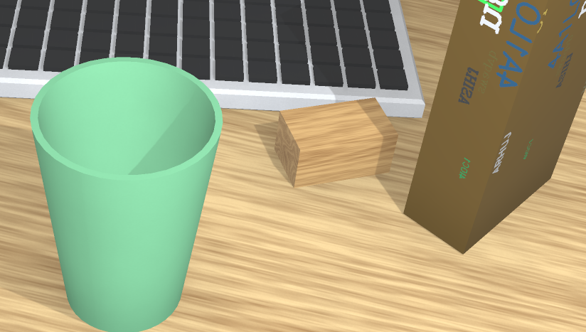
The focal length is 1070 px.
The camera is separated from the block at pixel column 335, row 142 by 55.3 centimeters.
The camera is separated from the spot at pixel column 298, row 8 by 65.9 centimeters.
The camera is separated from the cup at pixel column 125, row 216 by 41.8 centimeters.
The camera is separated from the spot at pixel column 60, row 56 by 59.6 centimeters.
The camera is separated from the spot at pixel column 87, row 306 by 47.1 centimeters.
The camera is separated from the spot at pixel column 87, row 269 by 44.9 centimeters.
